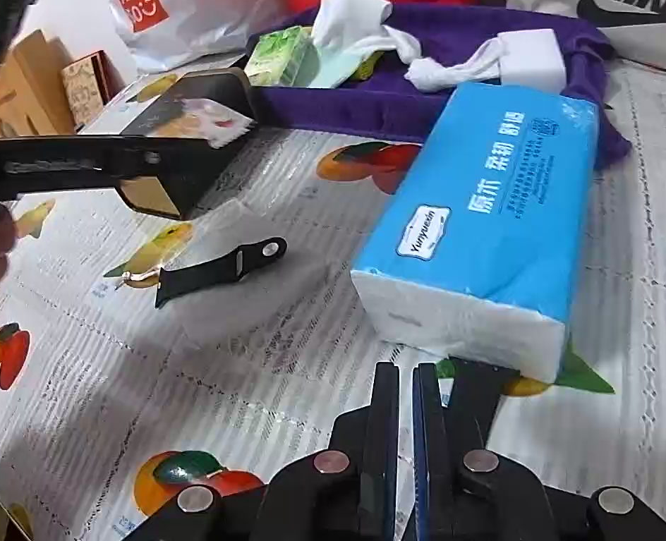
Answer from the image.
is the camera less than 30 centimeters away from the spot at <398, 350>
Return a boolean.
True
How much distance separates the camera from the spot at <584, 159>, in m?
0.18 meters
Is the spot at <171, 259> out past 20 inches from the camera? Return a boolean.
False
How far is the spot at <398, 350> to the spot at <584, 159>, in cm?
13 centimeters
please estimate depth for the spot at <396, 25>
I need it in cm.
42 centimeters
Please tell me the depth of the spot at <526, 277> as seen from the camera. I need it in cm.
15 centimeters
